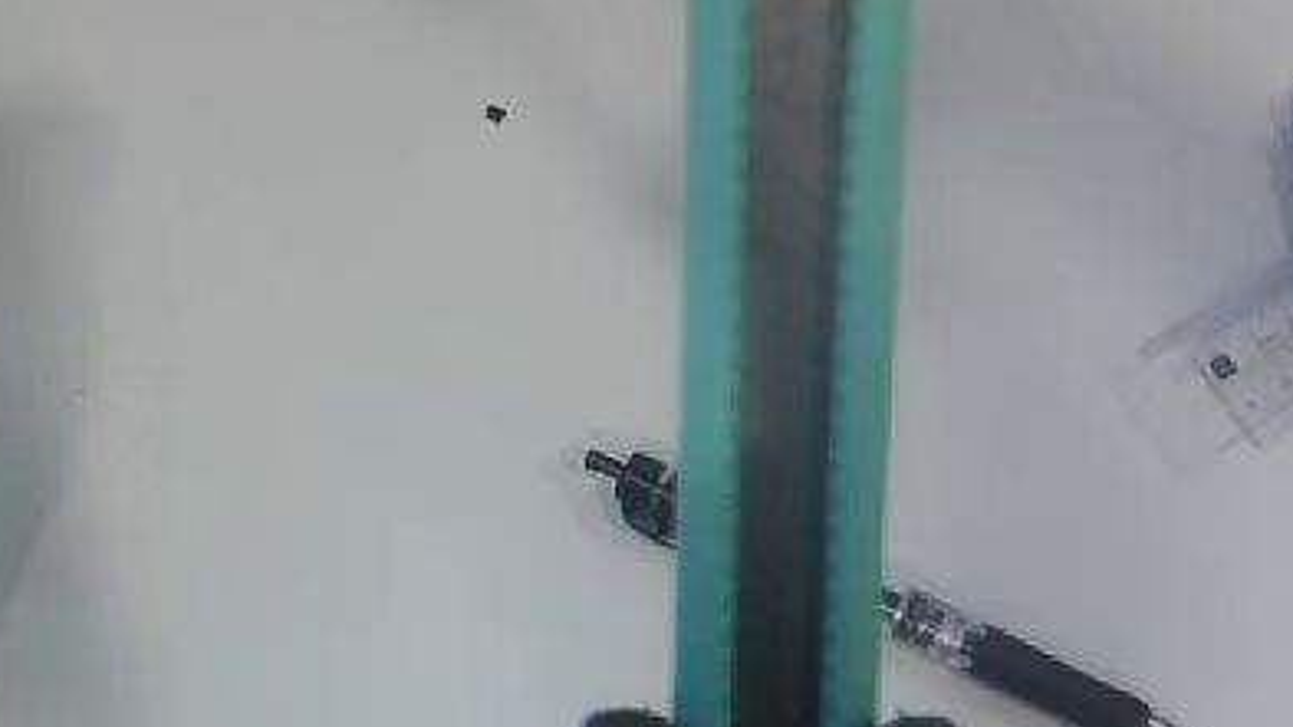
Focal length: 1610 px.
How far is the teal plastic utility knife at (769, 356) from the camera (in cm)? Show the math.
Physical size ~ 1.4 cm
Edges: (684, 355), (891, 359)
Size in the image = sqrt((891 - 684)**2 + (359 - 355)**2) = 207 px
Distance from the camera = focal length * physical size / size in the image = 1610 * 1.4 / 207 = 10.9 cm
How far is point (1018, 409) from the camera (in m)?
0.36
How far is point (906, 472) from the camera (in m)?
0.36
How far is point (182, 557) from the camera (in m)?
0.34
